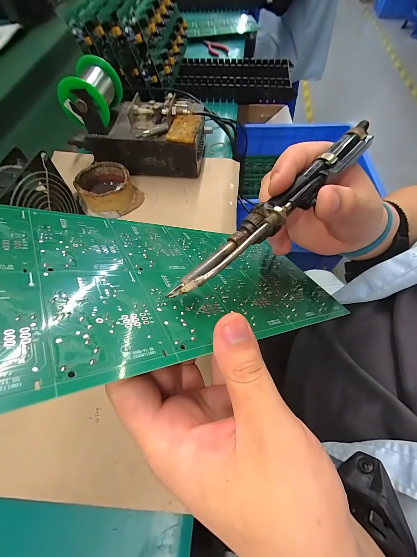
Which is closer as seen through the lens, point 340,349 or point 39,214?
point 39,214

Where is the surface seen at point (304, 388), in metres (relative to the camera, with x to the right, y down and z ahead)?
(0.119, 0.135, 0.302)

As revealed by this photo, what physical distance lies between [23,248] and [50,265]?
1.8 centimetres

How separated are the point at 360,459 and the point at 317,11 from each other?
1503mm

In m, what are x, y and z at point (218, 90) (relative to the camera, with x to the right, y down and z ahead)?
(0.022, -0.418, 0.546)

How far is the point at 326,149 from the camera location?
0.190m

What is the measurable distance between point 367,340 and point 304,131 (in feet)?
3.019

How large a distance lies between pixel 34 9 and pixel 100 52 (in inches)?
43.51

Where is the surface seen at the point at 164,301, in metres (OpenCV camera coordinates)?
(-0.026, 0.014, 0.145)

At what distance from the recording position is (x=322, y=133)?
921mm

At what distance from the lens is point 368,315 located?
27.7cm

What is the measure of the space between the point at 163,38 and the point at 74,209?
44.3cm

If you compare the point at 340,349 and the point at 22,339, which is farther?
the point at 340,349

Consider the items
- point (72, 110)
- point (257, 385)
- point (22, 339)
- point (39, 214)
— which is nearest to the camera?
point (22, 339)

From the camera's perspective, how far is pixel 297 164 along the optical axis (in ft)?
0.559

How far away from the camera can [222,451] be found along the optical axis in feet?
0.367

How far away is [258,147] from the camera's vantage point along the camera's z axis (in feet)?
3.111

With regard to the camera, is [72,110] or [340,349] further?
[72,110]

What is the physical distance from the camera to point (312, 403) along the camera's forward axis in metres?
0.288

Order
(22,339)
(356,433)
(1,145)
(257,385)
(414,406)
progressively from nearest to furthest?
(22,339)
(257,385)
(414,406)
(356,433)
(1,145)

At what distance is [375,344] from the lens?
251mm

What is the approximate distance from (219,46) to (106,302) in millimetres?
899

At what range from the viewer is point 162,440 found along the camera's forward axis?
0.375ft
